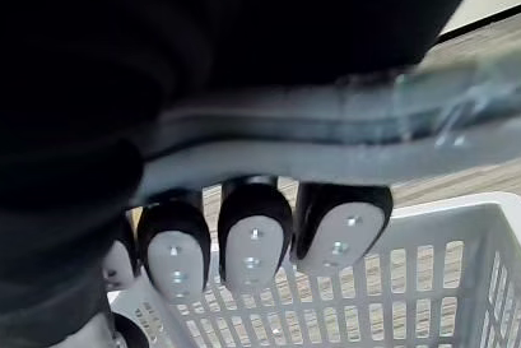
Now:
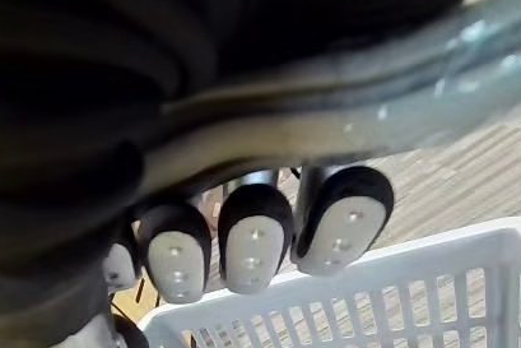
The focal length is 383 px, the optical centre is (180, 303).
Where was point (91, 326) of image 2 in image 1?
on the gripper
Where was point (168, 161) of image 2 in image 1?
on the gripper
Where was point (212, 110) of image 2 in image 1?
on the gripper
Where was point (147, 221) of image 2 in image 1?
on the gripper
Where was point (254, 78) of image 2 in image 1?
on the gripper
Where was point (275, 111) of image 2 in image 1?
on the gripper
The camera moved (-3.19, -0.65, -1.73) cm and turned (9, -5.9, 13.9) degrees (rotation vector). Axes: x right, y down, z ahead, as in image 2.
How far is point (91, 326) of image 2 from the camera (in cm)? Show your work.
In image 1: it moves with the camera, so can't triangulate
Estimated depth ≈ 8.7 cm
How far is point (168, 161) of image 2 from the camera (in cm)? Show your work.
In image 1: it moves with the camera, so can't triangulate
Estimated depth ≈ 7.4 cm
